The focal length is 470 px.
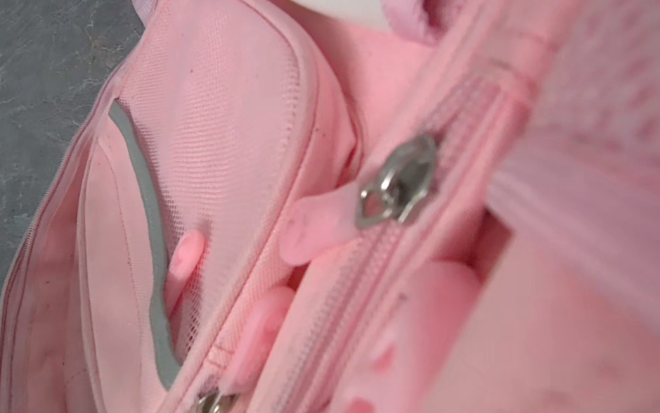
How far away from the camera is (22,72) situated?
403 mm

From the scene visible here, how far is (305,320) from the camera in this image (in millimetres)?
107

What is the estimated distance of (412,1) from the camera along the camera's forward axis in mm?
90

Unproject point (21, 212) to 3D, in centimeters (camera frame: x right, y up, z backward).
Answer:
(-26.5, -0.5, -37.3)

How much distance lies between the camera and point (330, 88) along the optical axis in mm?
122

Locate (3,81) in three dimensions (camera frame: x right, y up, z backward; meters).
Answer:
(-0.316, 0.113, -0.418)

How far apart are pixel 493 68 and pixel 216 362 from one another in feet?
0.34

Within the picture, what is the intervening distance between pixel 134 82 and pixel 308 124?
123mm

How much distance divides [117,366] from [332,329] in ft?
0.33

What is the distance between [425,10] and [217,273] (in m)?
0.09

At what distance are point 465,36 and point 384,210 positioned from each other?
0.03m

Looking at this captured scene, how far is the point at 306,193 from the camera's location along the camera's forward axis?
120 millimetres

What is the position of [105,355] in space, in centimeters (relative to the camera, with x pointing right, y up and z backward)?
(-8.2, -5.1, -16.3)

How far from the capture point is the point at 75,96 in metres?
0.36

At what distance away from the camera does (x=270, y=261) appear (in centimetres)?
12.5

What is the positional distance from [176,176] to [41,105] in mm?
296

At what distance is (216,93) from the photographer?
0.16 meters

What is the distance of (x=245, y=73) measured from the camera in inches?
5.77
